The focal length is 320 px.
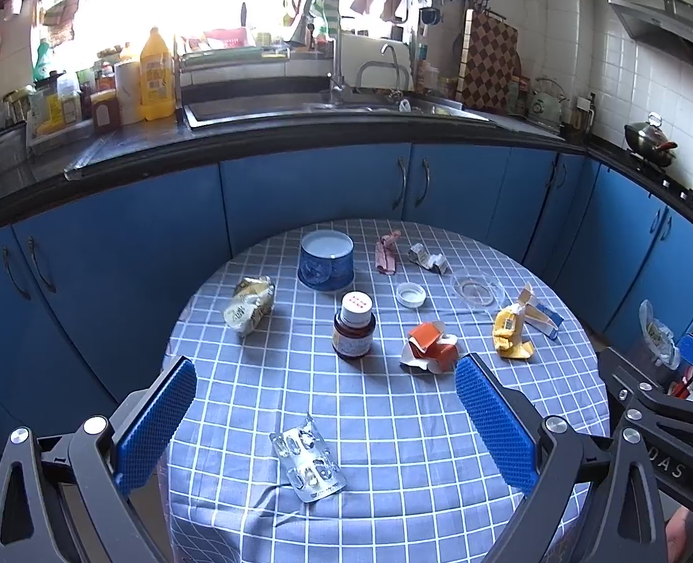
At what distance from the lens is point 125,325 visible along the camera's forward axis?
0.490m

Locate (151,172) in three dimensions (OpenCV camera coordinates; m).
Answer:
(-0.284, -0.160, 0.381)

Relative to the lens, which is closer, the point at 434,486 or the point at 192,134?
the point at 434,486

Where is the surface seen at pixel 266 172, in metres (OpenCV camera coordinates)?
(-0.130, -0.178, 0.485)

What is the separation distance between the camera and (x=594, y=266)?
3.809 feet

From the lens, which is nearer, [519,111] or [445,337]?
[445,337]

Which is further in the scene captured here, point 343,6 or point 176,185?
point 343,6

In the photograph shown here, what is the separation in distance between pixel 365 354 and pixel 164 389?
28.3 centimetres

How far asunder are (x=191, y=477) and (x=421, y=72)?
4.343ft

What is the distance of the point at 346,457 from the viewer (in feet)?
0.843

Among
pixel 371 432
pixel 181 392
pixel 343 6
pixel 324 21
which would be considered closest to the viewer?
pixel 181 392

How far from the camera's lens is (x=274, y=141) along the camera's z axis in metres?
0.458

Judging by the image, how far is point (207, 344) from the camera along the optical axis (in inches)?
13.49

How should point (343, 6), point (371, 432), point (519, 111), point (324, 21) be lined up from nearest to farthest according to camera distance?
point (371, 432)
point (324, 21)
point (343, 6)
point (519, 111)

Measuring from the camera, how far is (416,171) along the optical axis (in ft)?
2.088

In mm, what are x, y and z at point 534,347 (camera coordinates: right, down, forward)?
(260, 91, 373)

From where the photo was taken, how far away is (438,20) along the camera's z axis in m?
0.833

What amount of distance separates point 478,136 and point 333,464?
744 millimetres

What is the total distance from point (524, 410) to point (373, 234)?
1.639ft

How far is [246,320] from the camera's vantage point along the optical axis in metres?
0.341

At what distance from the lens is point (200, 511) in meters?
0.195

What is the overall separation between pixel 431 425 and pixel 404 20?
1.260 metres

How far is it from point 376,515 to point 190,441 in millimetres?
183
